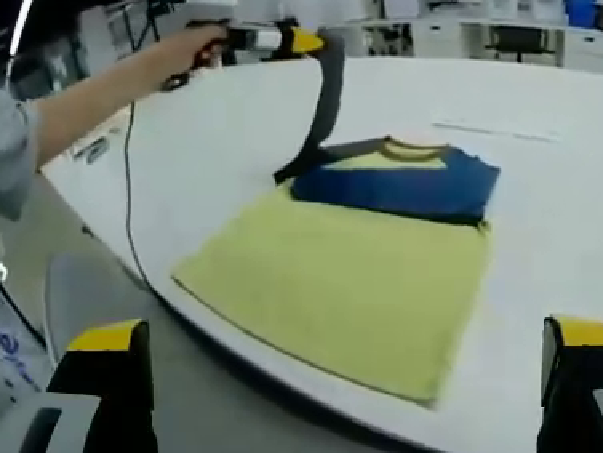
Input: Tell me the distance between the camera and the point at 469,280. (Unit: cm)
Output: 33.3 centimetres
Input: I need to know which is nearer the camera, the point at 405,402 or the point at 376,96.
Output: the point at 405,402
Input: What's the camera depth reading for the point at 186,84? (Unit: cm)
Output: 161.8 centimetres
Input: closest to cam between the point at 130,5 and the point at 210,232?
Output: the point at 210,232
